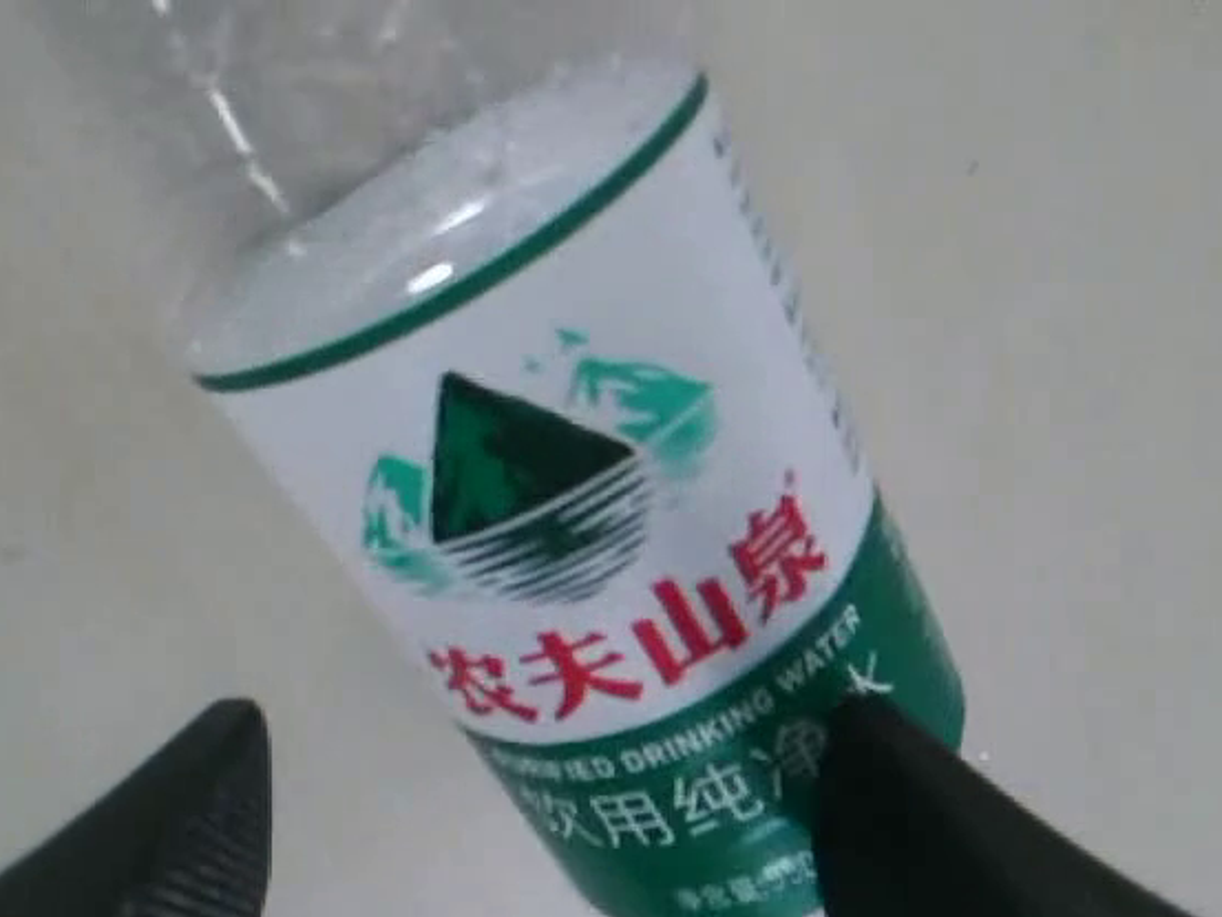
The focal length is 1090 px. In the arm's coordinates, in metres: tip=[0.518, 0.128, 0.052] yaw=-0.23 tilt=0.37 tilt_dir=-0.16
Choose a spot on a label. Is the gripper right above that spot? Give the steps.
Label: at (586, 473)
Where the gripper would land: (546, 773)
Error right in the picture: about -0.002 m
Error up in the picture: about 0.039 m
Picture right, in the arm's axes = (cos(yaw), sin(yaw)) = (cos(-0.23), sin(-0.23)) = (0.974, -0.228)
Picture up, in the arm's axes = (-sin(yaw), cos(yaw)) = (0.228, 0.974)
Move = error right * picture right + error up * picture up = -0.002 * (0.974, -0.228) + 0.039 * (0.228, 0.974) = (0.007, 0.038) m
Goal = tip + move = (0.518, 0.128) + (0.007, 0.038) = (0.525, 0.166) m
Length of the move = sqrt(0.007^2 + 0.038^2) = 0.039 m
Lined up (within 0.02 m)? 0.039 >= 0.02, so no
